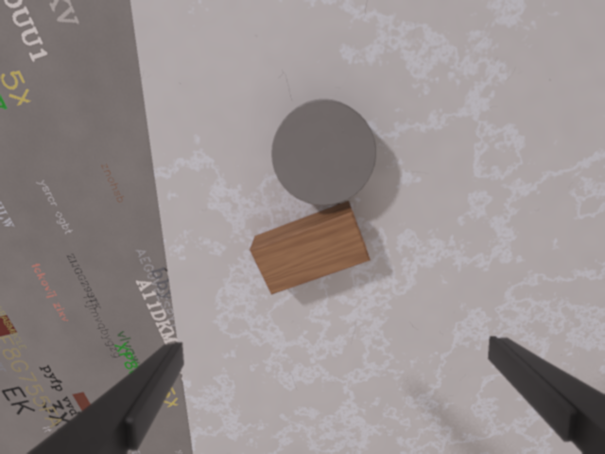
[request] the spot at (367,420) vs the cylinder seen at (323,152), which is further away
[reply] the spot at (367,420)
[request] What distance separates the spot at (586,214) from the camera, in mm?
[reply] ~234 mm
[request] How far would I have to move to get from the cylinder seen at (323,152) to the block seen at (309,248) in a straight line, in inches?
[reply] ~2 in
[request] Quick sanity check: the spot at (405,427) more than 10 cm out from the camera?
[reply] yes
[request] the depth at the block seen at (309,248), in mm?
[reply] ~221 mm
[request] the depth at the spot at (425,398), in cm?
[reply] ~28 cm
